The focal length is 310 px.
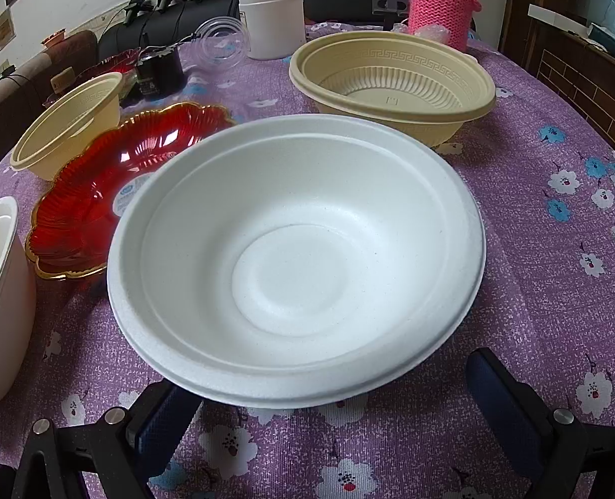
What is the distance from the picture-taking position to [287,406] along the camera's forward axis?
0.064 metres

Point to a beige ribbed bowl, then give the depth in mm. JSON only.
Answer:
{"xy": [393, 84], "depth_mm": 212}

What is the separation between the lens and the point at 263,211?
136mm

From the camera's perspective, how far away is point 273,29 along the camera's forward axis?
29.3cm

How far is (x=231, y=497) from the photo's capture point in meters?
0.077

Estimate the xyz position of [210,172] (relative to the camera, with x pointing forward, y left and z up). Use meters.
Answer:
(0.127, 0.043, 0.034)

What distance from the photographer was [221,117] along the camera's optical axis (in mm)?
193

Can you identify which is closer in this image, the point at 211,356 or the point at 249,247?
the point at 211,356

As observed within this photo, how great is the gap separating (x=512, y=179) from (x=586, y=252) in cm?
6.4

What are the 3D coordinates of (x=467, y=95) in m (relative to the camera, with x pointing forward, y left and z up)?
(0.168, -0.105, 0.106)

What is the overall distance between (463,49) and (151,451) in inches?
15.18

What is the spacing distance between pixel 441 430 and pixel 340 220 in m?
0.093

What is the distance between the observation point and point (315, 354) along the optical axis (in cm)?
9.6

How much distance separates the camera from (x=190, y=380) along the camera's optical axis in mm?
68

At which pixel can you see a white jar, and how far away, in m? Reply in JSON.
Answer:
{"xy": [271, 19], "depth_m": 0.282}

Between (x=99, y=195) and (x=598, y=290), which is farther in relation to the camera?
(x=99, y=195)

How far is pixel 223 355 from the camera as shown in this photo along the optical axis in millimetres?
89

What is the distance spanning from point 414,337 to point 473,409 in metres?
0.051

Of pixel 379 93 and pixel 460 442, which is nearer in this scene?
pixel 460 442
